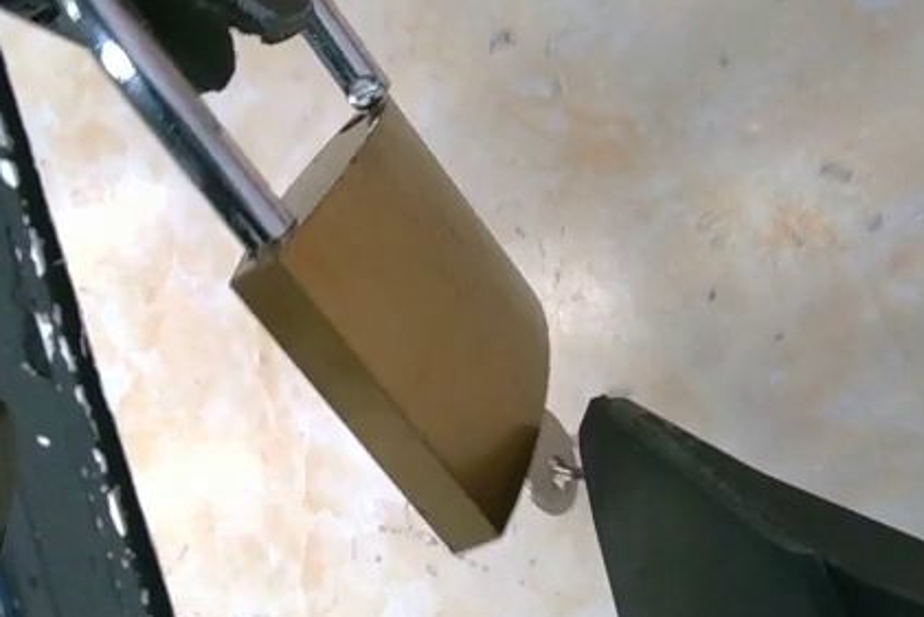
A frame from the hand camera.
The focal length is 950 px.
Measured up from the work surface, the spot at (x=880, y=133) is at 0.0 cm.
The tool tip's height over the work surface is 10.3 cm.
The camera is 22.9 cm above the work surface.
